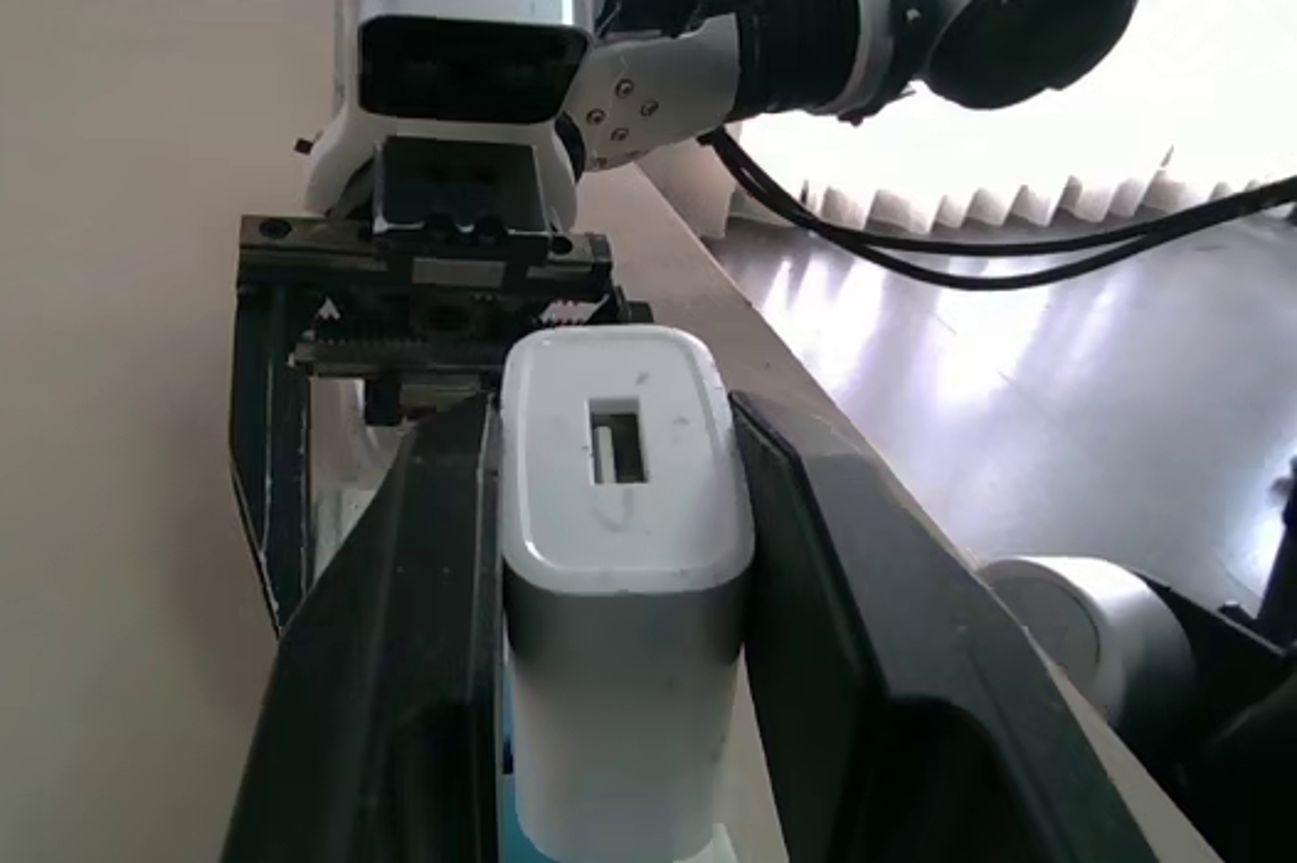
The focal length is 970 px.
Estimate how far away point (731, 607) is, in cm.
8.2
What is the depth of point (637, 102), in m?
0.298
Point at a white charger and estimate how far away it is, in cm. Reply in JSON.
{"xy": [620, 575], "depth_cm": 8.0}
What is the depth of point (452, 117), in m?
0.201
